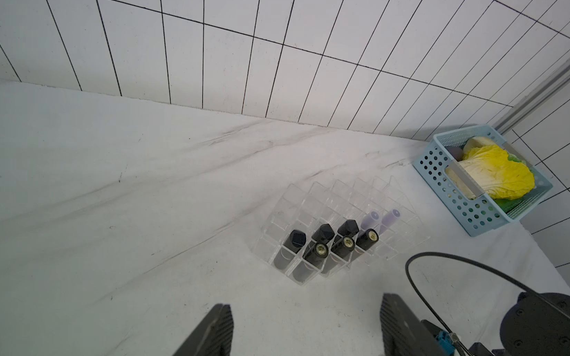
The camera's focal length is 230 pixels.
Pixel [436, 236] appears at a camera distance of 43.2 cm.
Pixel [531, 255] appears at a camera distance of 48.1 cm.
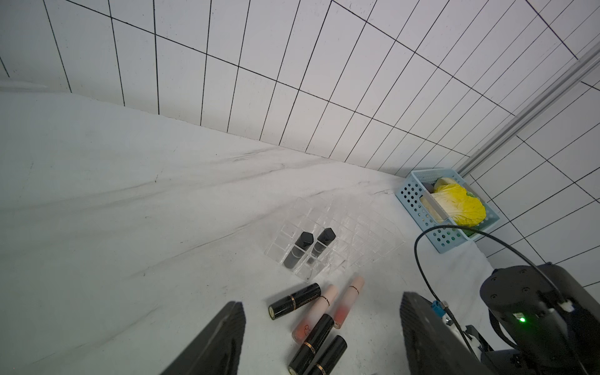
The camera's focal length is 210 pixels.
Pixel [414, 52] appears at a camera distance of 45.5 cm.
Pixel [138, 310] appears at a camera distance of 23.1 cm.
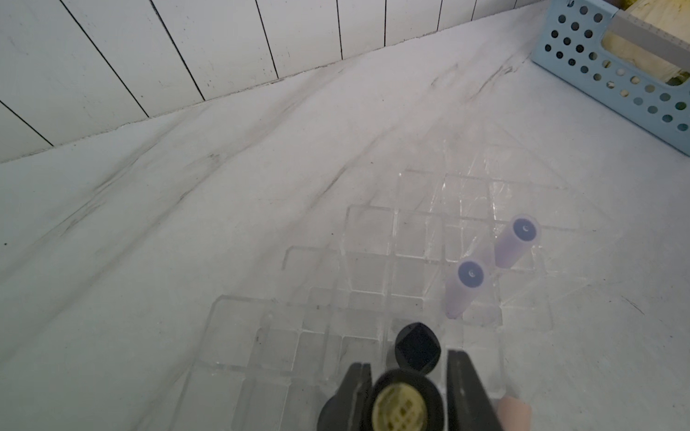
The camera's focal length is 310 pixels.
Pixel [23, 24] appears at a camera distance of 24.6 cm.
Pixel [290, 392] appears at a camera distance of 19.4 cm.
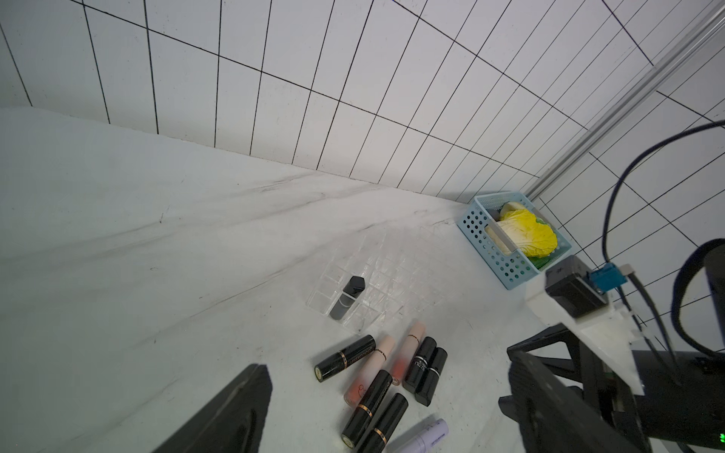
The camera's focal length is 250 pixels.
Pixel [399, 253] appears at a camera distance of 48.1 cm.
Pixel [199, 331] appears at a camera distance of 26.4 cm.
